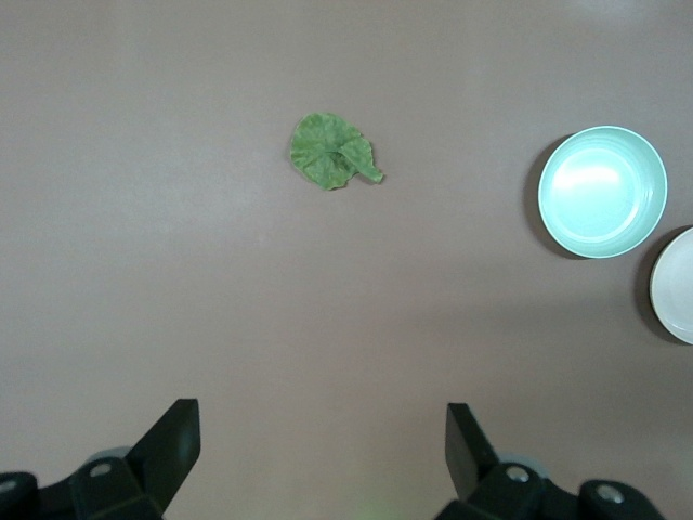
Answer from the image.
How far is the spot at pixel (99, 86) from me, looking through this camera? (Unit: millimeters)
628
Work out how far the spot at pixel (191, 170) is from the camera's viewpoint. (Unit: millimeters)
644
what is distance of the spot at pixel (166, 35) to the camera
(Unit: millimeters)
623
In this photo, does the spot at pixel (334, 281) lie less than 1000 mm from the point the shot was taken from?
yes
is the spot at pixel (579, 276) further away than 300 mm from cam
yes
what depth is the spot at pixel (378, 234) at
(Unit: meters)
0.659
